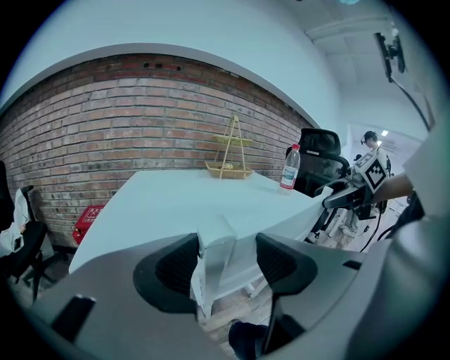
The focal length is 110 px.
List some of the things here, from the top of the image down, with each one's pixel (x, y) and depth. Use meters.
plastic water bottle: [291, 168]; 0.403 m
two-tier wicker basket: [223, 169]; 0.506 m

